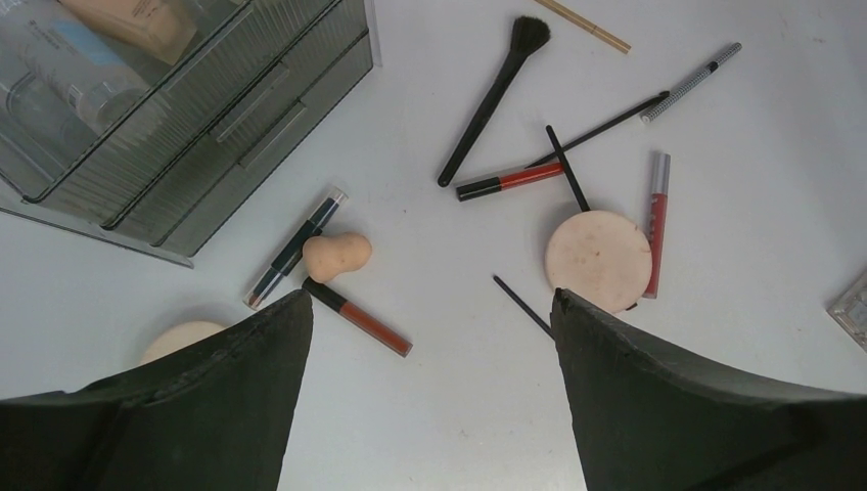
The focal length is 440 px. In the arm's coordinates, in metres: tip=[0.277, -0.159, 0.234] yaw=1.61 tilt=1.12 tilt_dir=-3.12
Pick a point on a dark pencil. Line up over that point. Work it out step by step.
Dark pencil: at (513, 296)
Spot straight below the gripper: (420, 331)
Offset right in the picture ≈ 0.079 m
Offset up in the picture ≈ 0.029 m
Picture right, in the arm's axes = (cos(yaw), sin(yaw)) = (cos(1.61), sin(1.61)) = (-0.039, 0.999)
Picture up, in the arm's axes = (-sin(yaw), cos(yaw)) = (-0.999, -0.039)
Move = offset right × picture right + offset up × picture up = 0.079 × (-0.039, 0.999) + 0.029 × (-0.999, -0.039) = (-0.032, 0.078) m
New position = tip + move = (0.277, -0.159) + (-0.032, 0.078) = (0.245, -0.081) m
Distance to move = √((-0.032)² + 0.078²) = 0.084 m
Lined up before moving (within 0.02 m)? 0.084 ≥ 0.02, so no
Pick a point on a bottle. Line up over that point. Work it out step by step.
Bottle: at (71, 60)
Spot straight below the gripper: (420, 331)
Offset right in the picture ≈ -0.200 m
Offset up in the picture ≈ 0.141 m
Picture right, in the arm's axes = (cos(yaw), sin(yaw)) = (cos(1.61), sin(1.61)) = (-0.039, 0.999)
Picture up, in the arm's axes = (-sin(yaw), cos(yaw)) = (-0.999, -0.039)
Move = offset right × picture right + offset up × picture up = -0.200 × (-0.039, 0.999) + 0.141 × (-0.999, -0.039) = (-0.133, -0.205) m
New position = tip + move = (0.277, -0.159) + (-0.133, -0.205) = (0.144, -0.364) m
Distance to move = √((-0.133)² + (-0.205)²) = 0.244 m
Lined up before moving (within 0.02 m)? 0.244 ≥ 0.02, so no
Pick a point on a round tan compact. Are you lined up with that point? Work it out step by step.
Round tan compact: at (597, 256)
Spot straight below the gripper: (420, 331)
Offset right in the picture ≈ 0.146 m
Offset up in the picture ≈ 0.059 m
Picture right, in the arm's axes = (cos(yaw), sin(yaw)) = (cos(1.61), sin(1.61)) = (-0.039, 0.999)
Picture up, in the arm's axes = (-sin(yaw), cos(yaw)) = (-0.999, -0.039)
Move = offset right × picture right + offset up × picture up = 0.146 × (-0.039, 0.999) + 0.059 × (-0.999, -0.039) = (-0.065, 0.144) m
New position = tip + move = (0.277, -0.159) + (-0.065, 0.144) = (0.212, -0.015) m
Distance to move = √((-0.065)² + 0.144²) = 0.158 m
Lined up (within 0.02 m)? 0.158 ≥ 0.02, so no
